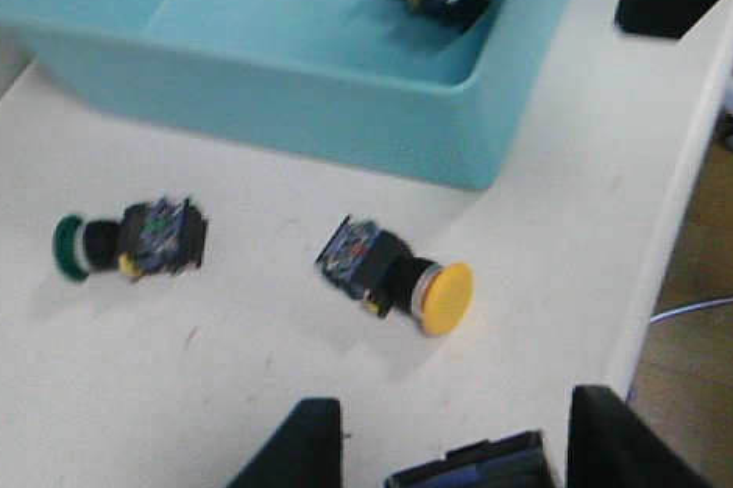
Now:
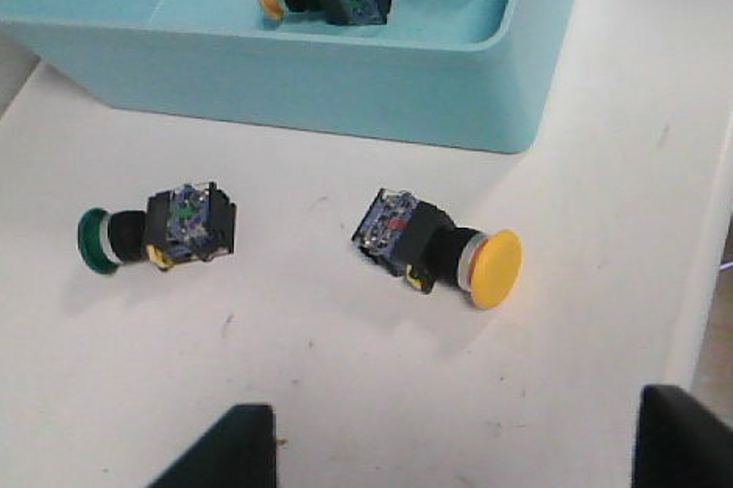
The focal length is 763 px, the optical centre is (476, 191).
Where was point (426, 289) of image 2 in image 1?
[382, 314]
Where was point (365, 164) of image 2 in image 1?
[336, 190]
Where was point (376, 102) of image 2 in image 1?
[352, 132]
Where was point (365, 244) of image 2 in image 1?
[328, 267]
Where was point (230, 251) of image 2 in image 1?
[198, 266]
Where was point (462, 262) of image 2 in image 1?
[417, 290]
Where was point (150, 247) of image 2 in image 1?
[122, 257]
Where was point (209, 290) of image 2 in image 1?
[174, 298]
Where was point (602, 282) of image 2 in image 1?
[549, 319]
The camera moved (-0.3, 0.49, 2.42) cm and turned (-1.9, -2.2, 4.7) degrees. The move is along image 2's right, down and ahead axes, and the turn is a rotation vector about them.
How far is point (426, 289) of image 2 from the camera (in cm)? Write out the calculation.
Same point in image 1: (382, 314)
Lens distortion: small
Without the rotation = (382, 314) rotated by (1.9, 2.2, -4.7) degrees = (421, 294)
Parallax in x = 421 - 426 = -5 px, too small to triangulate
Estimated depth ≈ 35.8 cm
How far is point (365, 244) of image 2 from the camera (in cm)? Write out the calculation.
Same point in image 1: (328, 267)
Lens distortion: small
Without the rotation = (328, 267) rotated by (1.9, 2.2, -4.7) degrees = (364, 252)
Parallax in y = 252 - 244 = 8 px, too small to triangulate
Estimated depth ≈ 35.6 cm
